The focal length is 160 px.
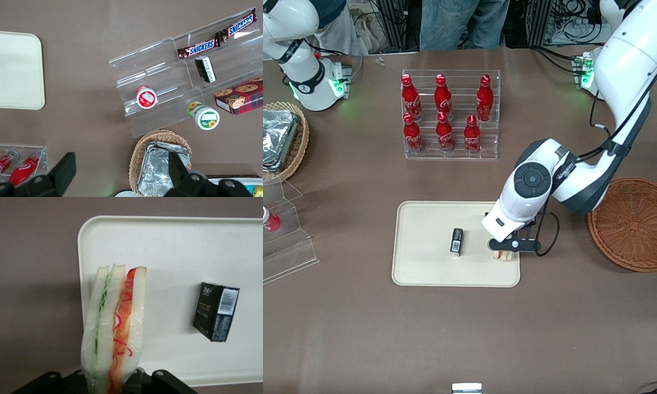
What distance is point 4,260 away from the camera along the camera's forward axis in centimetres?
22.4

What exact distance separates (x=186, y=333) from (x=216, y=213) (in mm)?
190

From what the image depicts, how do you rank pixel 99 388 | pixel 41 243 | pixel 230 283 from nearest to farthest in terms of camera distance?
1. pixel 99 388
2. pixel 41 243
3. pixel 230 283

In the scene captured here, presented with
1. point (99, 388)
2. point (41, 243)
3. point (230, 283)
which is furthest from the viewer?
point (230, 283)

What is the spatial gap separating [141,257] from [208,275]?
0.110 m

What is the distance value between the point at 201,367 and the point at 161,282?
0.167 metres

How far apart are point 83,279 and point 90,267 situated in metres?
0.021

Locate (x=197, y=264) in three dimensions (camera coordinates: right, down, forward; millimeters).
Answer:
(100, -51, 244)

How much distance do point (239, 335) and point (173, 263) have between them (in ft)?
0.566

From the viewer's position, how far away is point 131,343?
0.348 feet

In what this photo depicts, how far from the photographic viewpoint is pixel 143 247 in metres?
0.234

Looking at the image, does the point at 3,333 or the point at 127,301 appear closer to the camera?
the point at 127,301

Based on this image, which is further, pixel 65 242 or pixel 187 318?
pixel 187 318

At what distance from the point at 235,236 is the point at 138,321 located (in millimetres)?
227

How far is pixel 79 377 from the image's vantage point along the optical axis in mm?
108

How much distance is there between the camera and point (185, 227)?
0.233m

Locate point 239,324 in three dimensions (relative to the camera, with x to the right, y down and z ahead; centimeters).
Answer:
(18.1, 4.6, 26.8)

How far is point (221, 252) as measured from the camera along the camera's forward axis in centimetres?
24.3

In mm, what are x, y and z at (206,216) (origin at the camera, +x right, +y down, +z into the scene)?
(108, -120, 233)

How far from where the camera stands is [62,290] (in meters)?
0.238

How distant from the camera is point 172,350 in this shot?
0.268 m

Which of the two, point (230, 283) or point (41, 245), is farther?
point (230, 283)

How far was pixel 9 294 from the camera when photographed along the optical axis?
9.19 inches
